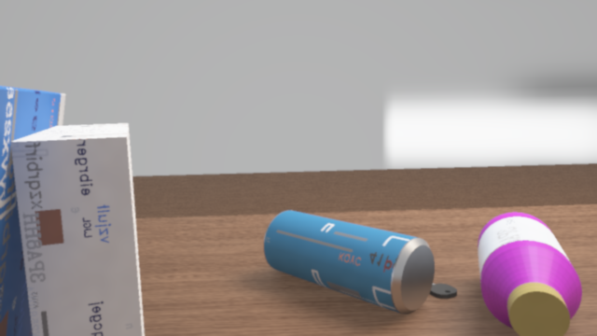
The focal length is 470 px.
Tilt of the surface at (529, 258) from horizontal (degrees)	32
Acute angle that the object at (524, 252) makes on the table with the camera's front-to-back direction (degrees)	19
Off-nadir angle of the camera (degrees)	81
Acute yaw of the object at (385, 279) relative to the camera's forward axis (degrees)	46
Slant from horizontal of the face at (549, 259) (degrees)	38
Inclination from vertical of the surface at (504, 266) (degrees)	38
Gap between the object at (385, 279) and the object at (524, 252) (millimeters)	30
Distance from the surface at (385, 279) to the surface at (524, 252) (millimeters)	86
